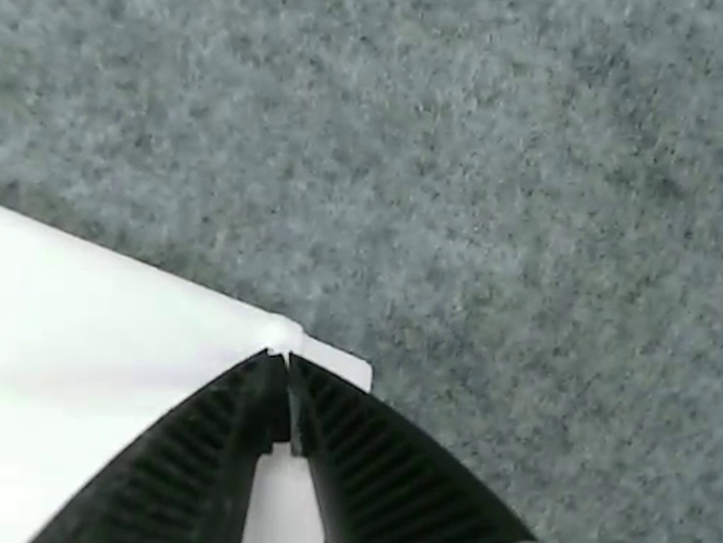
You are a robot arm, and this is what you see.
The camera is separated from the surface at [228, 129] by 13.5 cm.
From where the picture was taken, the surface at [203, 420] is about 10.8 cm away.
Comparing the surface at [156, 122] and the surface at [662, 366], the smaller distance from the camera belongs to the surface at [156, 122].
Between the surface at [83, 189] and the surface at [482, 417], the one closer to the camera is the surface at [83, 189].
